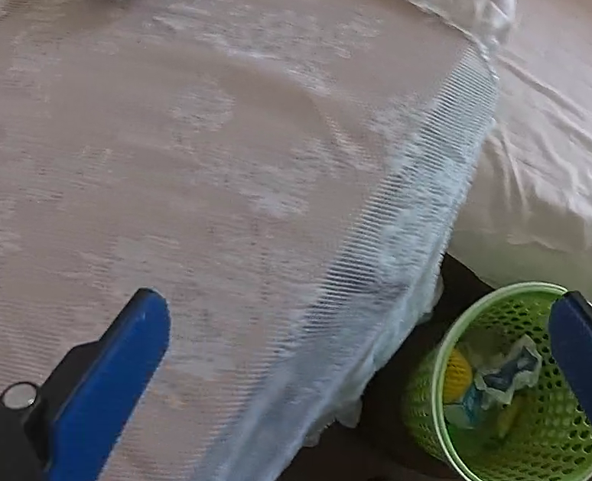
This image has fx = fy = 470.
The scene depth at the spot at pixel (x=125, y=357) is 9.8 centimeters.
Relative to the camera, the spot at pixel (x=35, y=284) sits at a depth of 20.7 centimeters.
The spot at pixel (x=576, y=153) and the spot at pixel (x=323, y=239) differ in depth, and the closer of them is the spot at pixel (x=323, y=239).
Measured from the camera, the spot at pixel (x=134, y=144) is 23.7 centimeters away.
Of the spot at pixel (x=356, y=134) and the spot at pixel (x=37, y=372), the more remote from the camera is the spot at pixel (x=356, y=134).
The spot at pixel (x=125, y=357) and the spot at pixel (x=37, y=372) sit about 13.1 centimeters from each other.
